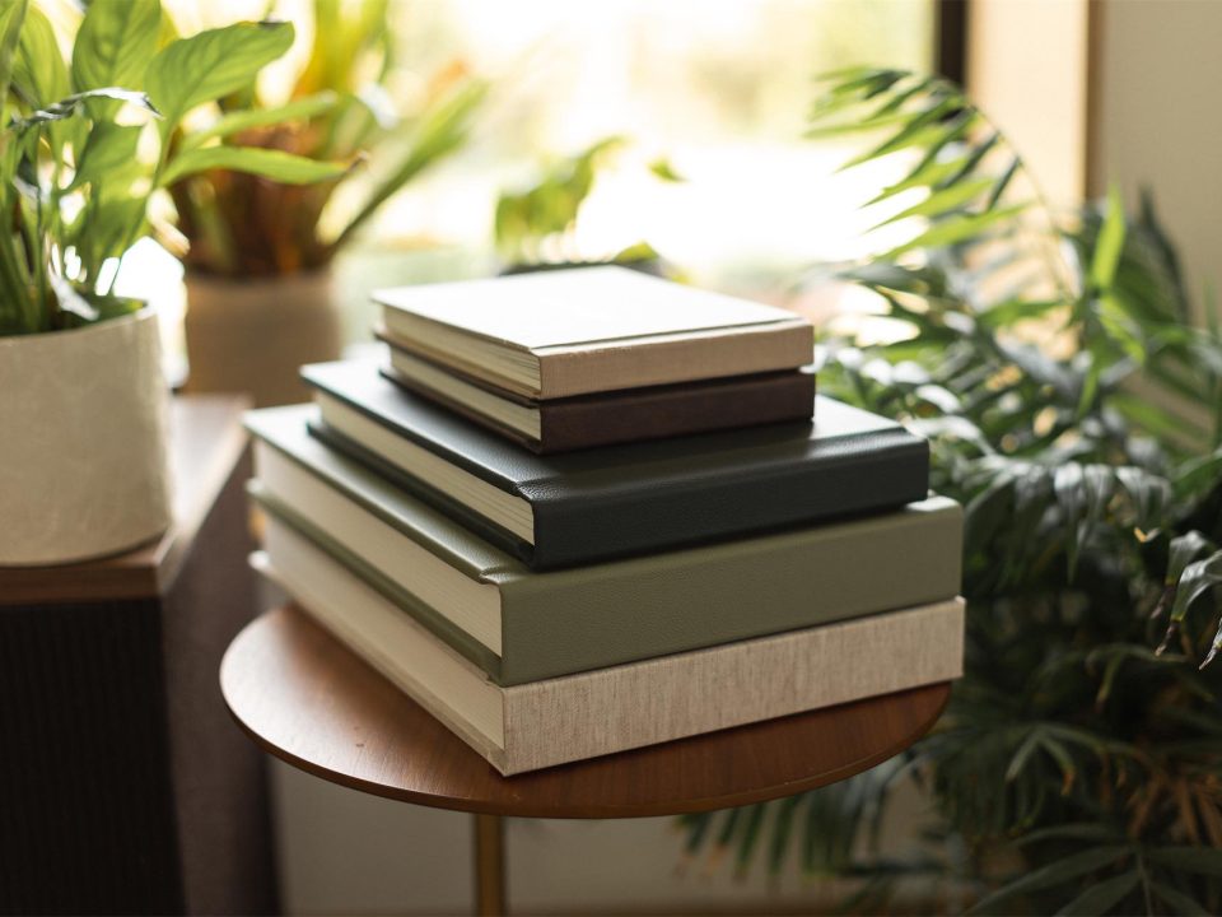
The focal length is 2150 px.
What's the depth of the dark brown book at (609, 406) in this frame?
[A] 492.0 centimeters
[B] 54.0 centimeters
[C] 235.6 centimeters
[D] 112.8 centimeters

[D] 112.8 centimeters

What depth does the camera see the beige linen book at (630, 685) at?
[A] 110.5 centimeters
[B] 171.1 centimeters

[A] 110.5 centimeters

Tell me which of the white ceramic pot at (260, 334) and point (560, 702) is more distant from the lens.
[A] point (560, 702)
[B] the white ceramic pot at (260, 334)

[B] the white ceramic pot at (260, 334)

